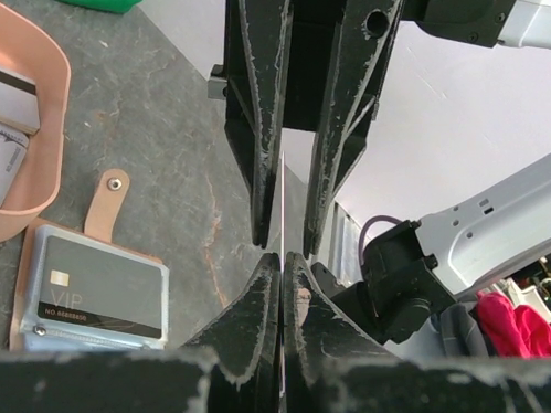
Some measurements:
Operator: I need to know: is point (210,150) nearer the camera than point (543,385) is? Yes or no?
Robot: No.
Operator: Camera-to-point (171,222) range (millimeters)?
Robot: 430
Operator: In this image, which is closer: point (296,331) or point (539,319)?
Robot: point (296,331)
Operator: What is the depth value of point (33,199) (millimeters)?
Robot: 304
Operator: Is point (188,18) nearer than 310 mm to the camera or not? Yes or no?
Robot: No.
